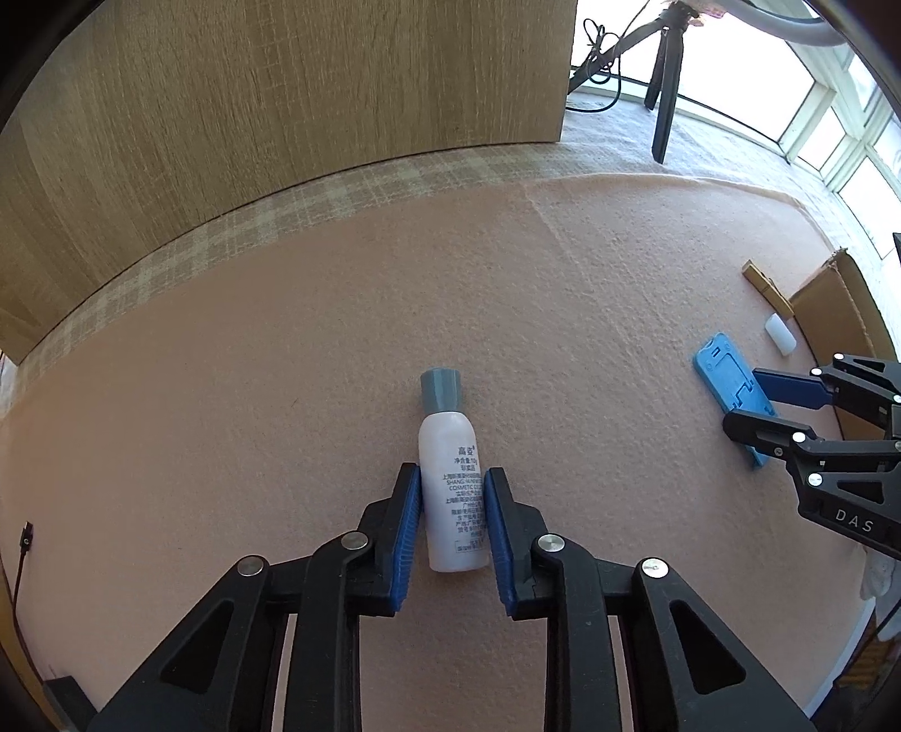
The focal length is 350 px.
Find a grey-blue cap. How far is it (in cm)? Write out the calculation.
Pixel: (442, 392)
Edge pixels: (439, 368), (443, 411)
Size in pixels = sqrt((443 - 439)^2 + (411 - 368)^2) = 43 px
True size: about 1.6 cm
Depth = focal length * true size / size in pixels = 350 * 1.6 / 43 = 13.0 cm
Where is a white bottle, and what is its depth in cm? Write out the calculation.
Pixel: (449, 453)
Edge pixels: (421, 472), (479, 467)
Size in pixels = sqrt((479 - 421)^2 + (472 - 467)^2) = 58 px
True size: about 1.9 cm
Depth = focal length * true size / size in pixels = 350 * 1.9 / 58 = 11.5 cm
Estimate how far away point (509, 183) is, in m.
0.192
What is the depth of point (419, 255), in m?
0.166
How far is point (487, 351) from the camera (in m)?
0.148
